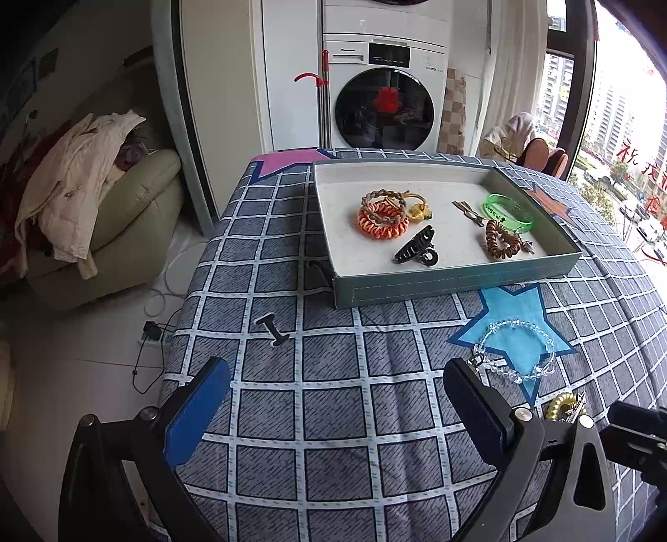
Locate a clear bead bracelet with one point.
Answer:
(517, 350)

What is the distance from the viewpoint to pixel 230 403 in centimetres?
14.7

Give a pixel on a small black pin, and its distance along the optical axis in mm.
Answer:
[273, 329], 186 mm

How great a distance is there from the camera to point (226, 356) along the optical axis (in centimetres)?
16.9

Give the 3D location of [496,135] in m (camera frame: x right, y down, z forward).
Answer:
(0.674, -0.629, 0.791)

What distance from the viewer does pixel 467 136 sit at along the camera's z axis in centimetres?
119.8

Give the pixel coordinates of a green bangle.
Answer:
(507,213)

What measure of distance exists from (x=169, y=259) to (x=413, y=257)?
1176 mm

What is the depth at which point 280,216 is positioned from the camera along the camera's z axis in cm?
28.6

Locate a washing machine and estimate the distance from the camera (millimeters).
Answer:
[386, 109], 999 millimeters

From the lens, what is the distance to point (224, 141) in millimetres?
806

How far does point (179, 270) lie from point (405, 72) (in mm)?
1383

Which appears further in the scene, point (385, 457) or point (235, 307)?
point (235, 307)

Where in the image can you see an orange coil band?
[382,223]

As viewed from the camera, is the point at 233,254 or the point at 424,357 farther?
the point at 233,254

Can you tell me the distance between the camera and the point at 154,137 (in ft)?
2.484

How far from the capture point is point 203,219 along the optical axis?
1066 mm

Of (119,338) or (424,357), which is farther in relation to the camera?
(119,338)

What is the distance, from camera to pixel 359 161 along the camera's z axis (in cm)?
31.3

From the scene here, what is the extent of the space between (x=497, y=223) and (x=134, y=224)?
3.062ft

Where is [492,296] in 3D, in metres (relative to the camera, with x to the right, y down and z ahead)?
(0.139, 0.010, 0.200)

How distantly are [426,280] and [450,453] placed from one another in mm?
121

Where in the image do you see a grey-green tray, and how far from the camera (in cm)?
(455, 280), 18.6 cm
